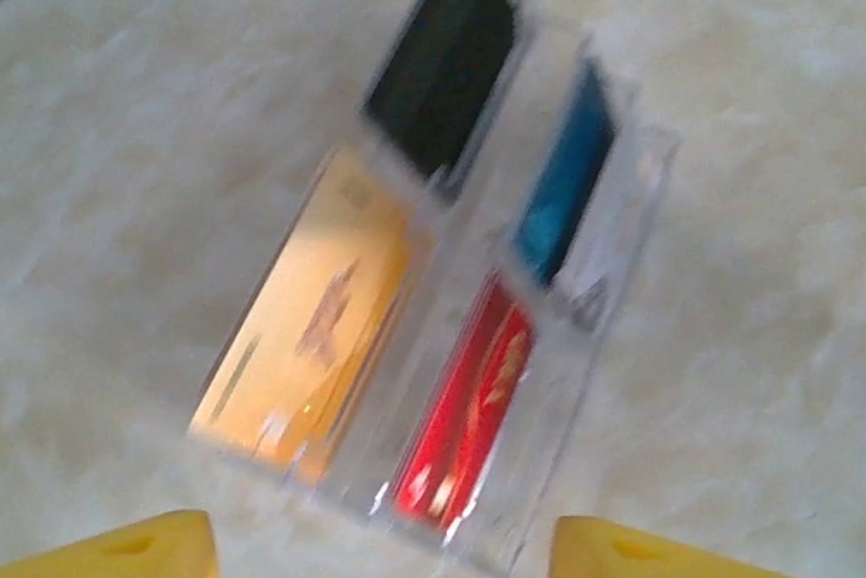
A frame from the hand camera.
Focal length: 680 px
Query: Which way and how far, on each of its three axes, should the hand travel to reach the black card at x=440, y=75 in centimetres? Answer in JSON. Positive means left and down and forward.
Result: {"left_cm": -2.0, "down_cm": -3.9, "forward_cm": 17.5}
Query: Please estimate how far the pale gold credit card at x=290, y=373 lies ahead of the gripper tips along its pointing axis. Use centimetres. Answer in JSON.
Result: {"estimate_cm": 10.6}
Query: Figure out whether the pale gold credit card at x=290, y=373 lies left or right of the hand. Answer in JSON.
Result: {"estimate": "left"}
